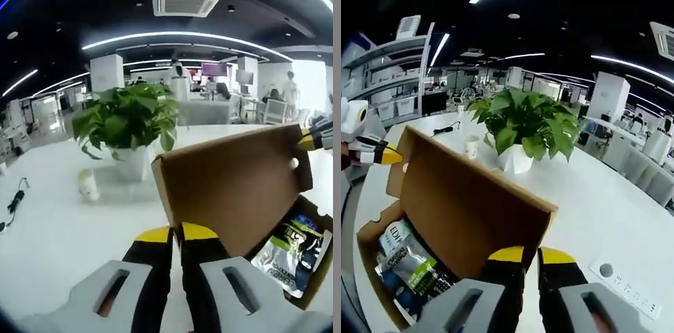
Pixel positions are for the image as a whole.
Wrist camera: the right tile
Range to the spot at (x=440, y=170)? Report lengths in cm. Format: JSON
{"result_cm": 19.9}

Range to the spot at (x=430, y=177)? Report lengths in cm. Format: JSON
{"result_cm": 20.8}

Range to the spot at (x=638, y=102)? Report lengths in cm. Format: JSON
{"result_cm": 384.1}

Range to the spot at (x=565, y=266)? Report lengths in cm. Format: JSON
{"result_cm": 6.5}

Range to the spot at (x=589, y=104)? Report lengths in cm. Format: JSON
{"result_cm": 464.6}

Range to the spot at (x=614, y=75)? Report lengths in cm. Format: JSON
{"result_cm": 348.4}

